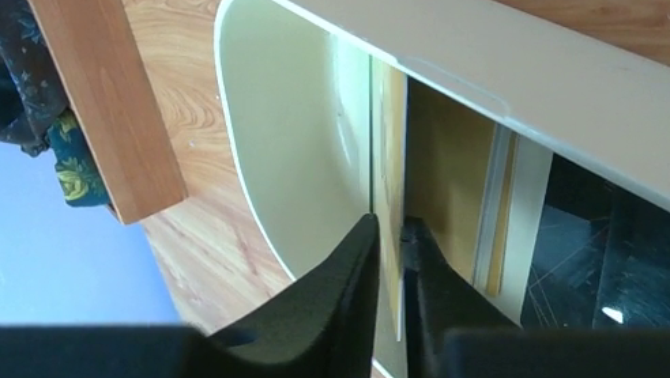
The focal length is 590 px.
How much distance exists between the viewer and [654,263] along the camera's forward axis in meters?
0.118

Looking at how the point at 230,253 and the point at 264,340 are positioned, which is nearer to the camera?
the point at 264,340

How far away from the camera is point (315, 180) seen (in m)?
0.204

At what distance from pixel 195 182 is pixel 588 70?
0.350 metres

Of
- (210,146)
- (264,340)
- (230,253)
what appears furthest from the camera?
(230,253)

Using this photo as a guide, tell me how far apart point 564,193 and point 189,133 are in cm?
29.3

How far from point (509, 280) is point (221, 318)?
422 mm

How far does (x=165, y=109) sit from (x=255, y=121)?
0.239 metres

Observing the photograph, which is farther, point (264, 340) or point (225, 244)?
point (225, 244)

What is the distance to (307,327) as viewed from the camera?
0.081 metres

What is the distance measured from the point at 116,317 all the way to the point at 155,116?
394mm

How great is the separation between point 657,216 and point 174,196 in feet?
1.233

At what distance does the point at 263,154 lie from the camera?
7.63 inches

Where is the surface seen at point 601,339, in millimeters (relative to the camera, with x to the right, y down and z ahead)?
(15, 9, 32)

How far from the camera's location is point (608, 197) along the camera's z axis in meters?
0.123

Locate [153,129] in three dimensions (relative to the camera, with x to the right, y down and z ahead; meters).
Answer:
(-0.122, -0.041, 0.420)

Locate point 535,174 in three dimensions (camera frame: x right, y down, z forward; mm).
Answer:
(49, -3, 138)

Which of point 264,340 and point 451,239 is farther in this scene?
point 451,239

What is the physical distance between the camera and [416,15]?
12.1 cm

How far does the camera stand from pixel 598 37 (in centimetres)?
11.4

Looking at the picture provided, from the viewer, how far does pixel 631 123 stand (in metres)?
0.086

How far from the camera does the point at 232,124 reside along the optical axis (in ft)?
0.604

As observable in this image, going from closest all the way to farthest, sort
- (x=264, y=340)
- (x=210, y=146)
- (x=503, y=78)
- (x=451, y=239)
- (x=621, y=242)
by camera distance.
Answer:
(x=264, y=340), (x=503, y=78), (x=621, y=242), (x=451, y=239), (x=210, y=146)
